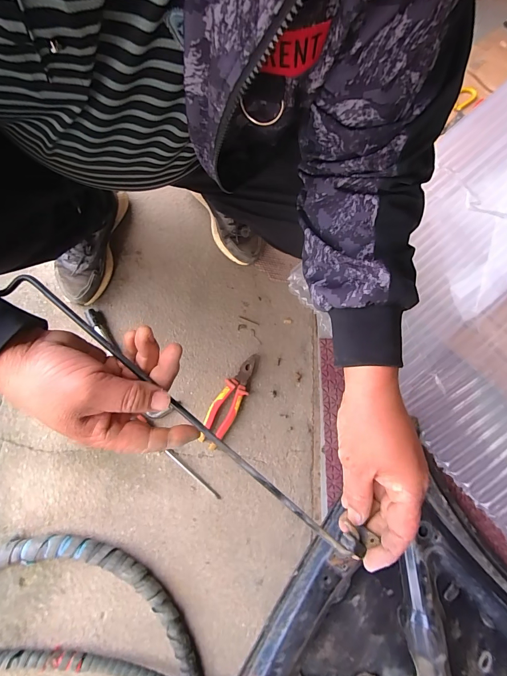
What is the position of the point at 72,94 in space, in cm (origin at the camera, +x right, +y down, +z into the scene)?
(-13.7, -18.4, 22.3)

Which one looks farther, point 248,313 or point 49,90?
point 248,313

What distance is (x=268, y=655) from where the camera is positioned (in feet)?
1.757

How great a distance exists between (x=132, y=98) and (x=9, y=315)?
0.200 metres

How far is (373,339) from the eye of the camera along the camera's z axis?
1.006ft

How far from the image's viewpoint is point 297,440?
73.8 cm

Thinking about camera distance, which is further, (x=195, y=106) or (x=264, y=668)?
(x=264, y=668)

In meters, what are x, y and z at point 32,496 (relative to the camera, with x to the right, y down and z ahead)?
(-0.429, 0.301, 0.634)

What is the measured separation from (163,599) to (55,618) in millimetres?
188

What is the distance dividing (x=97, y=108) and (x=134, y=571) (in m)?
0.706

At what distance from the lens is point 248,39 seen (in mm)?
152

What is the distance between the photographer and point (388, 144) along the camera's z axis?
0.265m

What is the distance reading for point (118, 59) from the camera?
202 millimetres

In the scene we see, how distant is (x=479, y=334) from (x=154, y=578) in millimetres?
787

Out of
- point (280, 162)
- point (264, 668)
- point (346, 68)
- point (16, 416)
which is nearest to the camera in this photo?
point (346, 68)

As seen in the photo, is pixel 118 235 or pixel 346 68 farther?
pixel 118 235

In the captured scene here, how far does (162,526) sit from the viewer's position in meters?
0.683

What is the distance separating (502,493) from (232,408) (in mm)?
514

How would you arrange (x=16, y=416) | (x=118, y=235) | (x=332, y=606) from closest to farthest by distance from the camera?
(x=332, y=606) → (x=16, y=416) → (x=118, y=235)

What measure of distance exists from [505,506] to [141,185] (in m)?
0.795

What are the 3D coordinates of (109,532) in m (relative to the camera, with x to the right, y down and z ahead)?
(-0.275, 0.364, 0.634)

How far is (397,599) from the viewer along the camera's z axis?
24.78 inches

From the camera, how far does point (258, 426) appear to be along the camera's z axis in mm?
722
